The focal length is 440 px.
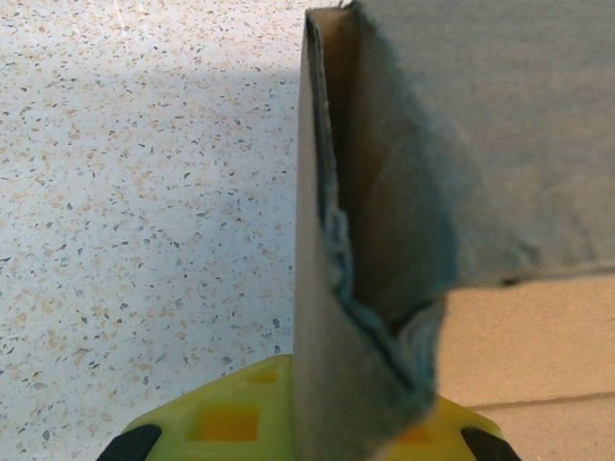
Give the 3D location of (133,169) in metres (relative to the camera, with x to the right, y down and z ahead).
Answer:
(-0.091, -0.032, 0.229)

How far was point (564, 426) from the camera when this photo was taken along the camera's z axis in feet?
0.602

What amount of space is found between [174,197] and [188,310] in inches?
2.38

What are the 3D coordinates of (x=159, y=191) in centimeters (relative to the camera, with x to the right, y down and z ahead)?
(-7.6, -2.0, 22.5)

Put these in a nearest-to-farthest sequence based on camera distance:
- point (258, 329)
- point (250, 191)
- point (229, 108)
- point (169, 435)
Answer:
point (169, 435), point (258, 329), point (250, 191), point (229, 108)

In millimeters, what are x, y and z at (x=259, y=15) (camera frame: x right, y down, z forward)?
(-33, -149, 300)

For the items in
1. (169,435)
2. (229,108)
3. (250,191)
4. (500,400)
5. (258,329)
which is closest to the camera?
(169,435)

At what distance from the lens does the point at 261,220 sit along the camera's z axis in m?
0.226

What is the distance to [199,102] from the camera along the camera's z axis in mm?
256

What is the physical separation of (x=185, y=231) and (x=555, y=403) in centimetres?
18.2

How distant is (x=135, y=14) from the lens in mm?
284

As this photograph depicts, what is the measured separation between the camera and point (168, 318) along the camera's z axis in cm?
19.6

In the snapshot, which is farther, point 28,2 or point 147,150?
point 28,2

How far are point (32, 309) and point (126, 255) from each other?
0.044 metres

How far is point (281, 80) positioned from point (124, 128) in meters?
0.099

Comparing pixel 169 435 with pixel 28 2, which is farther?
pixel 28 2

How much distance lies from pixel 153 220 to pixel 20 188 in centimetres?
6.7

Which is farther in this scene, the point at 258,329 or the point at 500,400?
the point at 258,329

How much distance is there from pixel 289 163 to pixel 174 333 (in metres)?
0.108

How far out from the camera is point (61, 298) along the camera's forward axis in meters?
0.193

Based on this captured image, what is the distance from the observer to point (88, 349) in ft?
0.607

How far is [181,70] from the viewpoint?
26.6cm

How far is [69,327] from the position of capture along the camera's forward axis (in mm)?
188
